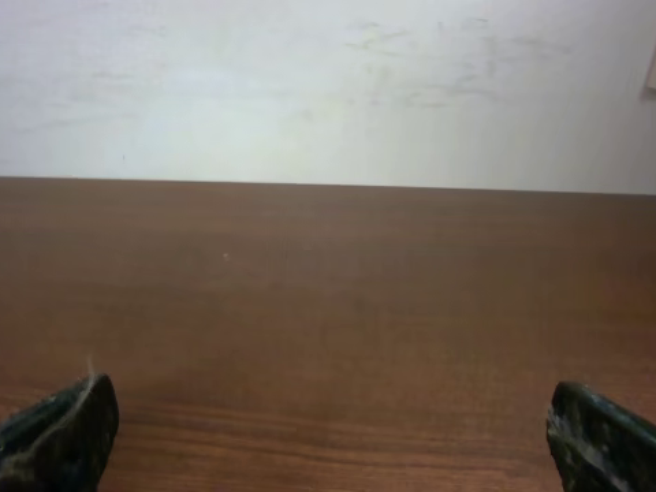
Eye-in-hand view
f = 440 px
lens-to-surface at (565,432) distance = 0.089 m
which farther the surface at (189,274) or the surface at (536,353) = the surface at (189,274)
the surface at (602,294)/the surface at (566,151) farther from lens = the surface at (566,151)
